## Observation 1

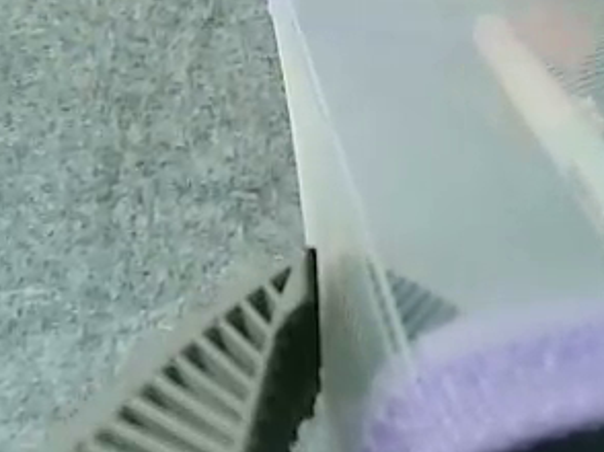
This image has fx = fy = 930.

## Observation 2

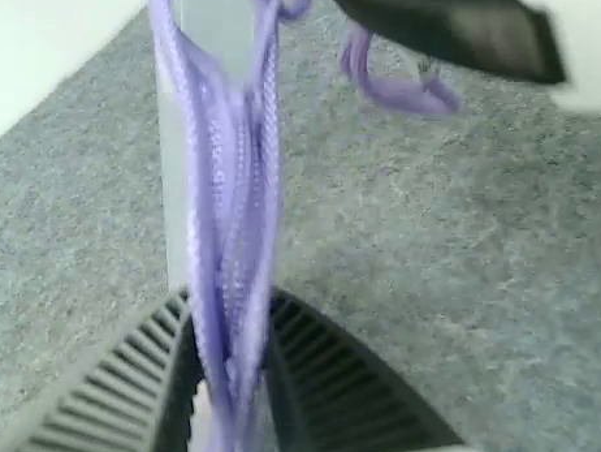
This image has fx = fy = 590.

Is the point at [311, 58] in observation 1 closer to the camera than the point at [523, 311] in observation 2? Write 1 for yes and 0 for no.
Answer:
1
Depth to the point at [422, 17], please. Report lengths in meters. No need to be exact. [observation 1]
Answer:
0.24 meters
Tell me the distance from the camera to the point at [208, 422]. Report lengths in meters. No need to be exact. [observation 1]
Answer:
0.10 meters
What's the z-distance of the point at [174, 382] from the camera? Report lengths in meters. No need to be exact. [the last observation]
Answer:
0.10 meters
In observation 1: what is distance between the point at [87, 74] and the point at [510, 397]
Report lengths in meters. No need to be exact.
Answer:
0.22 meters
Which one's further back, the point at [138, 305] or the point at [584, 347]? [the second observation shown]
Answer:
The point at [138, 305]
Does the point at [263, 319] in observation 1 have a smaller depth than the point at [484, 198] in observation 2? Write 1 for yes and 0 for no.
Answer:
1
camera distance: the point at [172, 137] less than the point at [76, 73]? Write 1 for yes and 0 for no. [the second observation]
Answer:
1
